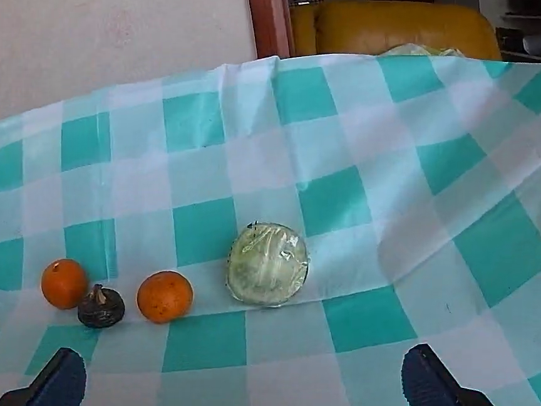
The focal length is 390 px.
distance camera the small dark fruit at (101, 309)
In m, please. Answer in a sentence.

The range from the camera to the small dark fruit at (101, 309) is 0.281 meters.

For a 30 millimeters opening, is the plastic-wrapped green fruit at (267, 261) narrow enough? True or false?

false

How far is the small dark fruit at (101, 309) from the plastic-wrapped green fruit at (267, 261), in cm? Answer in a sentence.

The segment joining the small dark fruit at (101, 309) and the plastic-wrapped green fruit at (267, 261) has a length of 13.3 centimeters.

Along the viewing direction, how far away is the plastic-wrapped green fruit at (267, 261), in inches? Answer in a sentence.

Relative to the camera, the plastic-wrapped green fruit at (267, 261) sits at a depth of 10.9 inches.

